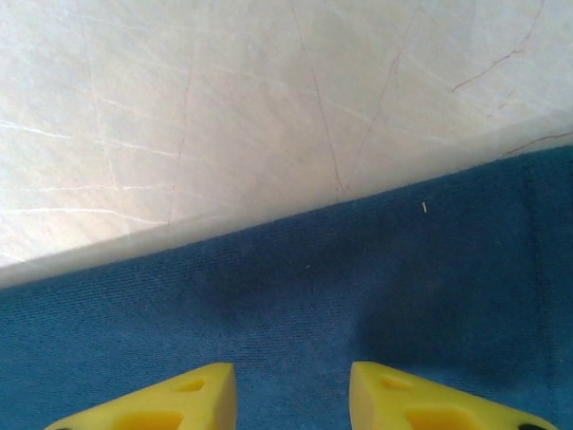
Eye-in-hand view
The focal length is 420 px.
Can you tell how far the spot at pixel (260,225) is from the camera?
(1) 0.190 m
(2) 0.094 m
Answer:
2
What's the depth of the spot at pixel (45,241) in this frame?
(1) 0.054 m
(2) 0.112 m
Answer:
2
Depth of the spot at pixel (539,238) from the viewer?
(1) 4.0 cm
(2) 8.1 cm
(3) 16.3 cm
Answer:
2
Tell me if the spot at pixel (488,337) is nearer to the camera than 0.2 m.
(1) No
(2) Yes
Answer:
2
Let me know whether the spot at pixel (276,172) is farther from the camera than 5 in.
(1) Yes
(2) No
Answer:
2
